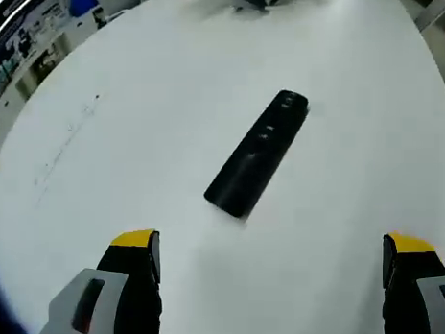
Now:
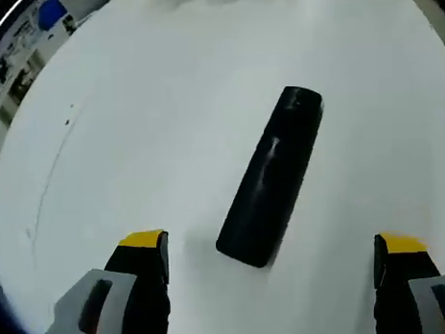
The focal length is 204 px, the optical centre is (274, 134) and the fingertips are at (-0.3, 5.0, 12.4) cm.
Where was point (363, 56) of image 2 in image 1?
[357, 74]
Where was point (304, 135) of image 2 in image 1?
[288, 128]
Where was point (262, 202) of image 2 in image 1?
[247, 168]
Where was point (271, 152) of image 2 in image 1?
[263, 135]
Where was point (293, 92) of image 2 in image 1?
[287, 95]
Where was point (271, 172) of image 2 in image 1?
[258, 149]
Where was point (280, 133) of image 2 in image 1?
[272, 123]
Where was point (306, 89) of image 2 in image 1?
[297, 94]
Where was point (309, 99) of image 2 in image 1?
[298, 101]
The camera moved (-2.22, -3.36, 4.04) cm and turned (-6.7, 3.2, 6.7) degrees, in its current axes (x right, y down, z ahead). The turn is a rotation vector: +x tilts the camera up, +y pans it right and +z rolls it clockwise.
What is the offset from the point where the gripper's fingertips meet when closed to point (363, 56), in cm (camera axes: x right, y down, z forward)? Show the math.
In image 1: (357, 74)
Lens distortion: too large to triangulate
Estimated depth ≈ 23.8 cm
Right of the camera ≈ 11.9 cm
Down from the camera ≈ -10.4 cm
Offset = (right, down, depth) - fingertips = (11.9, -10.4, 23.8) - (-0.3, 5.0, 12.4) = (12.2, -15.4, 11.4) cm
Is that point where the fingertips would close? no
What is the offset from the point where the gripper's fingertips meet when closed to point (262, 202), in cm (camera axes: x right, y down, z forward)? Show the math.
In image 1: (247, 168)
Lens distortion: small
With the camera's turn undone = (247, 168) rotated by (6.7, -3.2, -6.7) degrees = (239, 148)
Disparity in y = 148 - 202 = -54 px
Pixels from centre = 148 - 134 = 14 px
Depth = (focal length × move down - pixels from centre × move ahead) / disparity = (204 × (-3.36) - 14 × 4.04) / (-54) = (-685.44 - 56.56) / (-54) = -742 / (-54) = 13.7 cm
Right of the camera ≈ -0.9 cm
Down from the camera ≈ 4.8 cm
Offset = (right, down, depth) - fingertips = (-0.9, 4.8, 13.7) - (-0.3, 5.0, 12.4) = (-0.6, -0.2, 1.3) cm
Is that point where the fingertips would close? maybe
